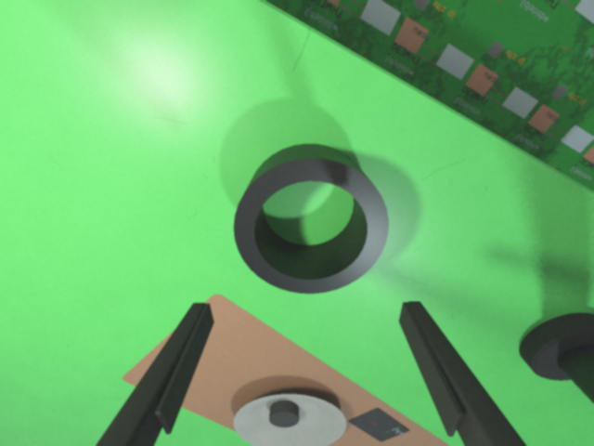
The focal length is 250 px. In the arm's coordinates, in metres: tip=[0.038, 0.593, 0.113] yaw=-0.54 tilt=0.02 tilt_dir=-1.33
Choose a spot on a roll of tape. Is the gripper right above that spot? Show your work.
Roll of tape: pixel (322, 257)
Going straight down, the gripper lands at: (301, 208)
Offset right in the image ≈ 0.016 m
Offset up in the image ≈ -0.035 m
Image right, in the arm's axes = (cos(yaw), sin(yaw)) = (cos(-0.54), sin(-0.54)) = (0.858, -0.514)
Image up, in the arm's axes = (-sin(yaw), cos(yaw)) = (0.514, 0.858)
Move = offset right × image right + offset up × image up = 0.016 × (0.858, -0.514) + (-0.035) × (0.514, 0.858) = (-0.004, -0.038) m
Target = tip + move = (0.038, 0.593) + (-0.004, -0.038) = (0.034, 0.555) m
Distance to move = √((-0.004)² + (-0.038)²) = 0.038 m
Lined up (within 0.02 m)? 0.038 ≥ 0.02, so no
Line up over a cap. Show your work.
Cap: pixel (284, 413)
Going straight down, the gripper lands at: (301, 208)
Offset right in the image ≈ -0.028 m
Offset up in the image ≈ -0.284 m
Image right, in the arm's axes = (cos(yaw), sin(yaw)) = (cos(-0.54), sin(-0.54)) = (0.858, -0.514)
Image up, in the arm's axes = (-sin(yaw), cos(yaw)) = (0.514, 0.858)
Move = offset right × image right + offset up × image up = -0.028 × (0.858, -0.514) + (-0.284) × (0.514, 0.858) = (-0.170, -0.229) m
Target = tip + move = (0.038, 0.593) + (-0.170, -0.229) = (-0.132, 0.364) m
Distance to move = √((-0.170)² + (-0.229)²) = 0.285 m
Lined up before the move (within 0.02 m)? 0.285 ≥ 0.02, so no
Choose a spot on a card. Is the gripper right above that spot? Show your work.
Card: pixel (379, 425)
Going straight down, the gripper lands at: (301, 208)
Offset right in the image ≈ 0.109 m
Offset up in the image ≈ -0.355 m
Image right, in the arm's axes = (cos(yaw), sin(yaw)) = (cos(-0.54), sin(-0.54)) = (0.858, -0.514)
Image up, in the arm's axes = (-sin(yaw), cos(yaw)) = (0.514, 0.858)
Move = offset right × image right + offset up × image up = 0.109 × (0.858, -0.514) + (-0.355) × (0.514, 0.858) = (-0.089, -0.361) m
Target = tip + move = (0.038, 0.593) + (-0.089, -0.361) = (-0.051, 0.232) m
Distance to move = √((-0.089)² + (-0.361)²) = 0.372 m
Lined up (within 0.02 m)? 0.372 ≥ 0.02, so no
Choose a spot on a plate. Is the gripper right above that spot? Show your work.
Plate: pixel (308, 432)
Going straight down, the gripper lands at: (301, 208)
Offset right in the image ≈ 0.004 m
Offset up in the image ≈ -0.358 m
Image right, in the arm's axes = (cos(yaw), sin(yaw)) = (cos(-0.54), sin(-0.54)) = (0.858, -0.514)
Image up, in the arm's axes = (-sin(yaw), cos(yaw)) = (0.514, 0.858)
Move = offset right × image right + offset up × image up = 0.004 × (0.858, -0.514) + (-0.358) × (0.514, 0.858) = (-0.181, -0.309) m
Target = tip + move = (0.038, 0.593) + (-0.181, -0.309) = (-0.143, 0.284) m
Distance to move = √((-0.181)² + (-0.309)²) = 0.358 m
Lined up (within 0.02 m)? 0.358 ≥ 0.02, so no
